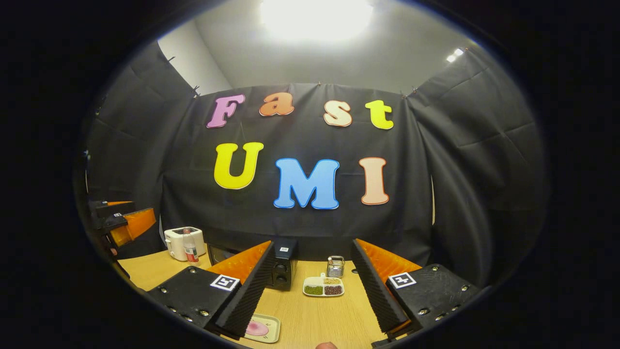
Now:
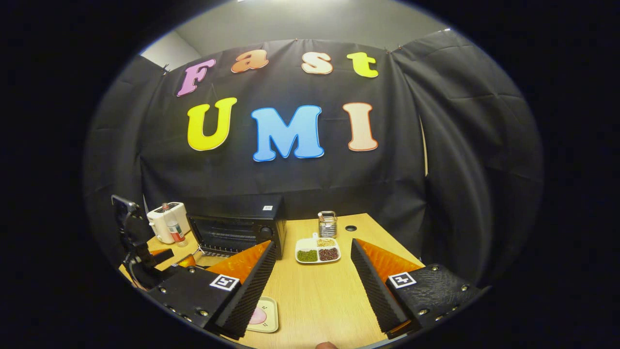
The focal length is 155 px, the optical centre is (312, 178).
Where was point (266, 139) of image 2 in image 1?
[287, 188]
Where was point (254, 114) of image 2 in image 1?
[278, 163]
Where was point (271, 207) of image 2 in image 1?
[287, 249]
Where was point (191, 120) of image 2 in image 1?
[218, 156]
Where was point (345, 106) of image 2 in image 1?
[361, 161]
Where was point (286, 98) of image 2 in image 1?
[308, 149]
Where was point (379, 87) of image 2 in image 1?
[393, 138]
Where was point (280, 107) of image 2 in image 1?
[302, 159]
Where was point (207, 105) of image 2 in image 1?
[235, 146]
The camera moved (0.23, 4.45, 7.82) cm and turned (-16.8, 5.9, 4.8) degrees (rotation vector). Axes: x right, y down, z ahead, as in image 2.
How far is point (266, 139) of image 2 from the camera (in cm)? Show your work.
In image 1: (287, 188)
Lens distortion: too large to triangulate
Depth by eye ~ 65.0 cm
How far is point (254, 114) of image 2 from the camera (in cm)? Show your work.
In image 1: (278, 163)
Lens distortion: too large to triangulate
Depth by eye ~ 62.9 cm
